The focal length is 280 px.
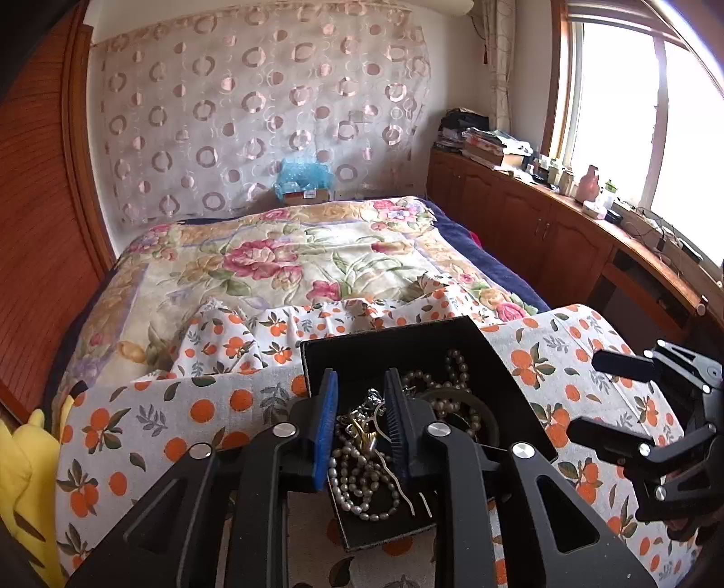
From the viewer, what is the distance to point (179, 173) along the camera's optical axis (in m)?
1.37

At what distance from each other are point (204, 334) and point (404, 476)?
53.6 centimetres

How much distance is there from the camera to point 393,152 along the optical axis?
1769mm

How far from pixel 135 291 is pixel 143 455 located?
76.3cm

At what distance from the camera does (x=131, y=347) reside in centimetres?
50.4

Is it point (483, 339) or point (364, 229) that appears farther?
point (364, 229)

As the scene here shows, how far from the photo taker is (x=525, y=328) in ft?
0.90

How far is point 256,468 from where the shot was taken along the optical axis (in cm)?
6.2

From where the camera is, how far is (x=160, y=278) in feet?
2.49

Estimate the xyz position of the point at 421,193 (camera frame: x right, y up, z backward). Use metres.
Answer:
(0.473, 0.913, -2.059)

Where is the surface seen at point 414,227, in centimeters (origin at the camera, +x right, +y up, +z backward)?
(22.4, 34.3, -114.1)

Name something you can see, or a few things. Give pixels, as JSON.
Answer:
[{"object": "gold ring", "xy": [362, 436]}]

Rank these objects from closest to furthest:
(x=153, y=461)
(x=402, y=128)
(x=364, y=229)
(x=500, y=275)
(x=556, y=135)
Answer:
(x=153, y=461) < (x=500, y=275) < (x=364, y=229) < (x=556, y=135) < (x=402, y=128)

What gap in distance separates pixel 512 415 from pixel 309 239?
0.96 meters

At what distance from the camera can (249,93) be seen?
4.033 feet

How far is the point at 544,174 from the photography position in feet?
4.31

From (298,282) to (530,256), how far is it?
1.22 m
